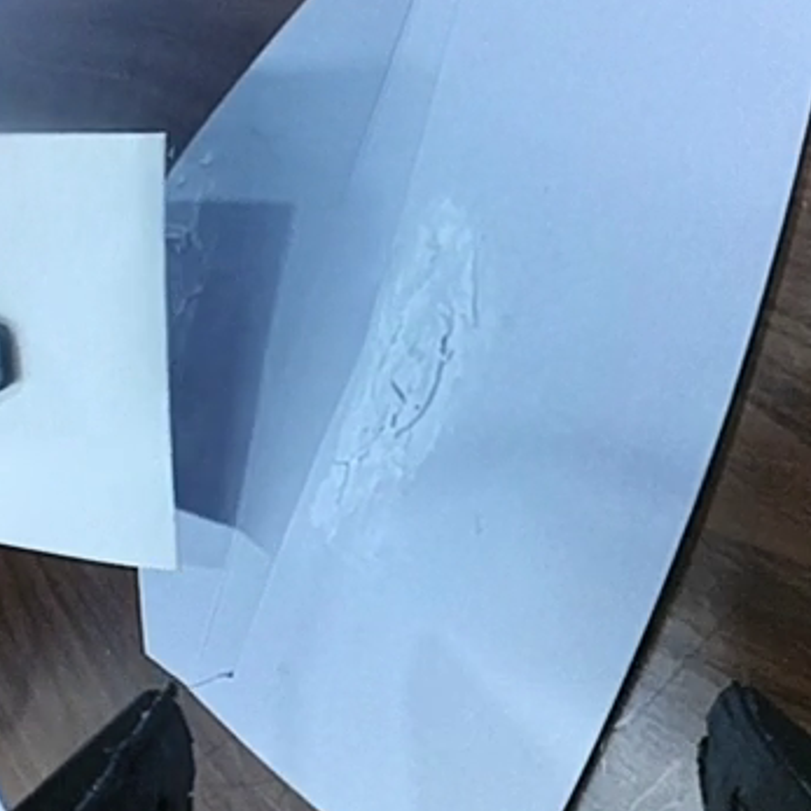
### For a robot that picked up the letter, which way would it carry it to reach the envelope, left or right in the frame?
Right

### Is the gripper's fingertip position past the envelope after moving 140 mm forward?
Yes

### Gripper should avoid the letter. Up or down in the image?
Down

